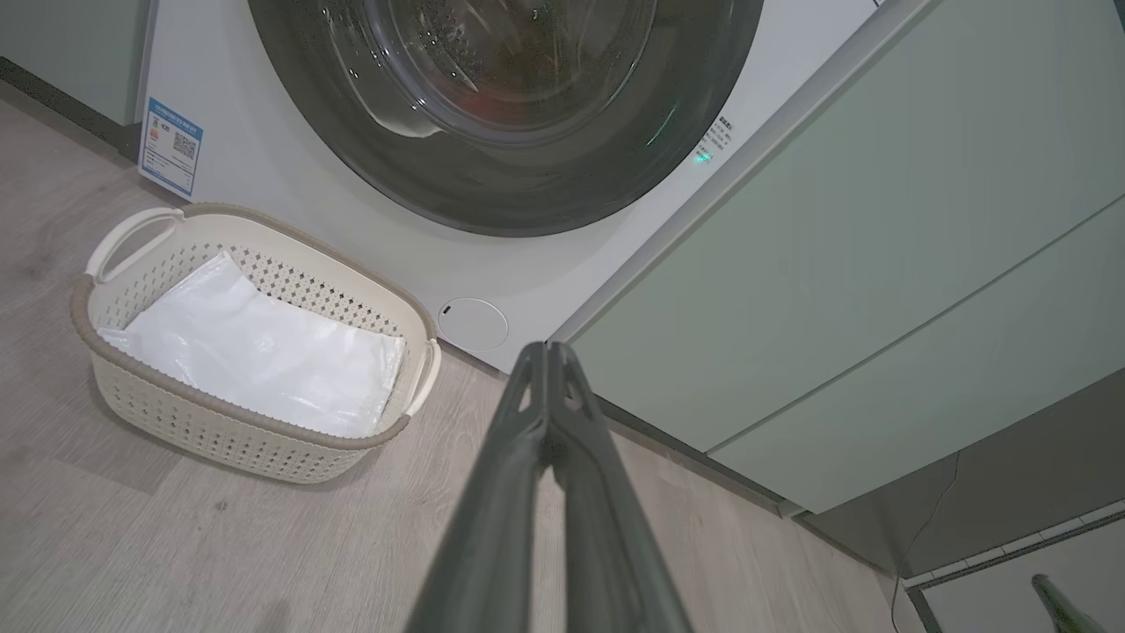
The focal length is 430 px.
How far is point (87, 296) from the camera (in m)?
0.332
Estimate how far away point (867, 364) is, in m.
0.723
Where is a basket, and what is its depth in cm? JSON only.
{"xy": [219, 431], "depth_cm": 37.6}
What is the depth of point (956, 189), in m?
0.524
